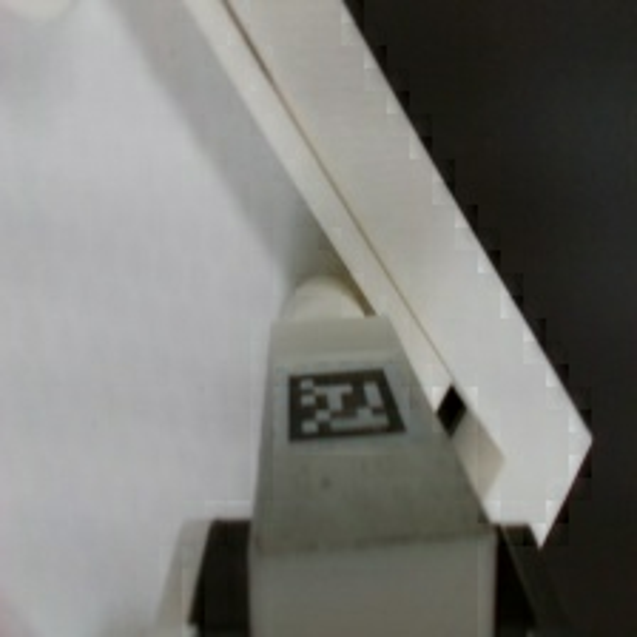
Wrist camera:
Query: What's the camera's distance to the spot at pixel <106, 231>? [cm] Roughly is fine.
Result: About 14 cm
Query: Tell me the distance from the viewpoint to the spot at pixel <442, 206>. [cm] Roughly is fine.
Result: About 13 cm
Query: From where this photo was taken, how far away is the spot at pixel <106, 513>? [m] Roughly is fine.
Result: About 0.15 m
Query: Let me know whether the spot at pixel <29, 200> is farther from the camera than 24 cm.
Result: No
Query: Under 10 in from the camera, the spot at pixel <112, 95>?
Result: Yes
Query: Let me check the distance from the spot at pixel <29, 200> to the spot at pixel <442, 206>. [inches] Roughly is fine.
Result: About 5 in
